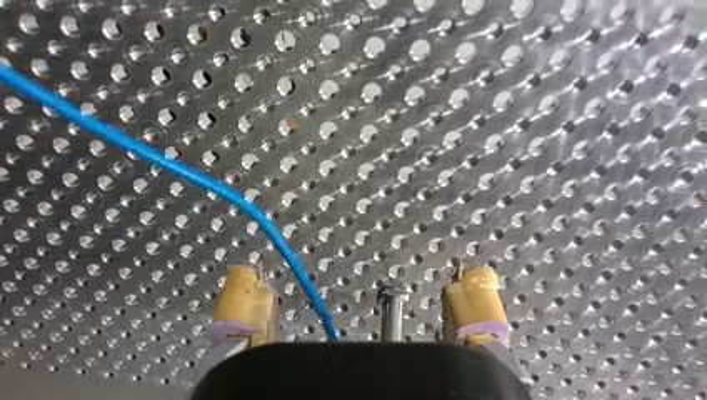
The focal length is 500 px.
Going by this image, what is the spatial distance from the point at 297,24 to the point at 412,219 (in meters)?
0.110

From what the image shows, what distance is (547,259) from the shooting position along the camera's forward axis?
26.7cm

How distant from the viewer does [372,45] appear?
0.721 ft

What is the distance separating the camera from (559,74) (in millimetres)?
218

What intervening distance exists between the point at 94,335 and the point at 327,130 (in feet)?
0.705

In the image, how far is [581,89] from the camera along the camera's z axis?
0.724ft

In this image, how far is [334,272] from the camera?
28.3 centimetres

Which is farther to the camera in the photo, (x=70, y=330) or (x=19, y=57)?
(x=70, y=330)

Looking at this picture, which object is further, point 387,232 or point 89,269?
point 89,269

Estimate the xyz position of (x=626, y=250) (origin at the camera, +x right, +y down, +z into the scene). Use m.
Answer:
(0.138, 0.019, 0.257)

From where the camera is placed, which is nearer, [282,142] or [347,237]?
[282,142]

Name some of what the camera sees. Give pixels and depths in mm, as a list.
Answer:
- post (389,309): 277 mm

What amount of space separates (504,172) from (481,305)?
136 mm

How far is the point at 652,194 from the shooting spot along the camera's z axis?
242 mm

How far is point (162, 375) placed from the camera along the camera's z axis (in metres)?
0.341

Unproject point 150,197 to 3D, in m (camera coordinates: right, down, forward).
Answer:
(-0.110, -0.009, 0.271)

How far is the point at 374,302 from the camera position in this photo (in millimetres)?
292

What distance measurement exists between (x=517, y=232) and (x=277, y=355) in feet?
0.651
